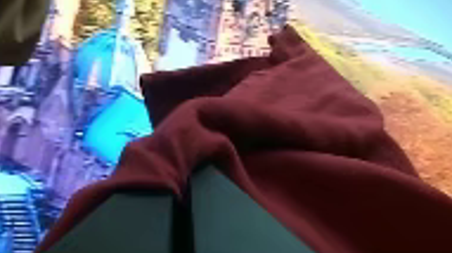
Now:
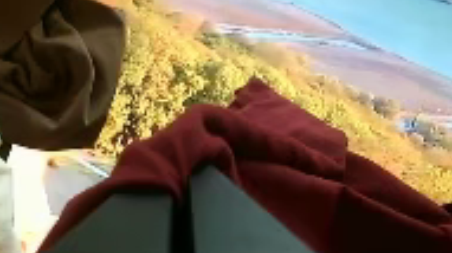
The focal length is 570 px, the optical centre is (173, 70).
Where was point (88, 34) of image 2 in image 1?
out of view
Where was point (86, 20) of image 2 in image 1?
out of view
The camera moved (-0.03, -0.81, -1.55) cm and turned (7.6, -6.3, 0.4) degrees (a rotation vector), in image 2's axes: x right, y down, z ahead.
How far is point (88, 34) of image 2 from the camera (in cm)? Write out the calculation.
In image 1: out of view, so can't triangulate
Estimated depth: about 50.9 cm
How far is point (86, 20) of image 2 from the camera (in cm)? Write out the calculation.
In image 1: out of view, so can't triangulate
Estimated depth: about 51.6 cm
